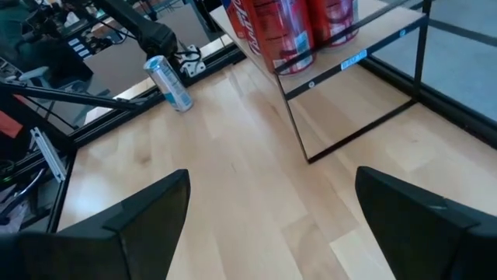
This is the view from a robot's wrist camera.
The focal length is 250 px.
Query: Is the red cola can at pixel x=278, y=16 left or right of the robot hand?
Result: Right
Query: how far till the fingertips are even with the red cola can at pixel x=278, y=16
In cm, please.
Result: 18.9 cm
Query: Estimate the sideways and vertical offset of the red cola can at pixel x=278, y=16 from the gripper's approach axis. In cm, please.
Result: Right: 2.1 cm and up: 8.3 cm
